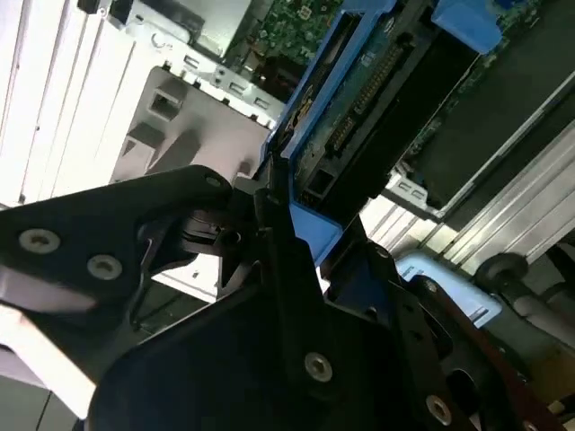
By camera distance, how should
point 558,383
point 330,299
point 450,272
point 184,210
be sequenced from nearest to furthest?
point 184,210
point 330,299
point 450,272
point 558,383

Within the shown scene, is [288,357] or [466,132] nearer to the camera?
[288,357]

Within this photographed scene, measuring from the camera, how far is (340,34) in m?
0.17

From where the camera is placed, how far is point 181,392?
2.23 inches

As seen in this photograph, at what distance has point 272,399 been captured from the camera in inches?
2.41

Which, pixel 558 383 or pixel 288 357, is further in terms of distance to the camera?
pixel 558 383

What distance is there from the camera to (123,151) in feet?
1.52

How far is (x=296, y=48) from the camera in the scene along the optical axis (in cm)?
39.4

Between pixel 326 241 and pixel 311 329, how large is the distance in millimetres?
53

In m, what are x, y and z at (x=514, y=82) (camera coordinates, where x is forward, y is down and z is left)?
(0.374, -0.140, -0.242)

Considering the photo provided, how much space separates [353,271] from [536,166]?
0.50 m

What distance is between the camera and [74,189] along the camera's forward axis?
1.697ft

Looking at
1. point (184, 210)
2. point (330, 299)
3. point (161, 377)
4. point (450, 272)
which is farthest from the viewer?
point (450, 272)

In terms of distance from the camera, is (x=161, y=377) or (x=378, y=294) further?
(x=378, y=294)

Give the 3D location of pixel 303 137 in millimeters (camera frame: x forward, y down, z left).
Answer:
(146, -31, -7)

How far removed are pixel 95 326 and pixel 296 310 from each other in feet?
0.12

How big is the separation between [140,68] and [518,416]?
47.4cm

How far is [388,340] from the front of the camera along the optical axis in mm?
85

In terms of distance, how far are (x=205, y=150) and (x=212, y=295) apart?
0.883 feet

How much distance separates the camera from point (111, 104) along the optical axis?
0.45m

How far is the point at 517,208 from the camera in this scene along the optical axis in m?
0.52

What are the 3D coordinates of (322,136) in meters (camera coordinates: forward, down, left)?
(0.130, -0.028, -0.013)

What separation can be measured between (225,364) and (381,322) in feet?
0.15
